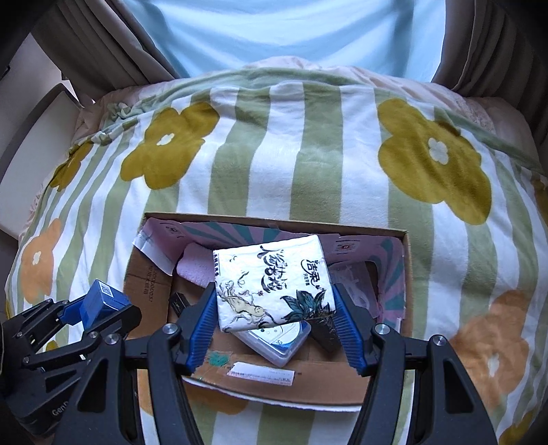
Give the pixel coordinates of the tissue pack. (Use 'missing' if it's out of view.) (x=274, y=277)
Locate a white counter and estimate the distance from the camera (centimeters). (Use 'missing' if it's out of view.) missing
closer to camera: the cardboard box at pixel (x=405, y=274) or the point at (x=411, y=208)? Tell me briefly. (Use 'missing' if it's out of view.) The cardboard box at pixel (x=405, y=274).
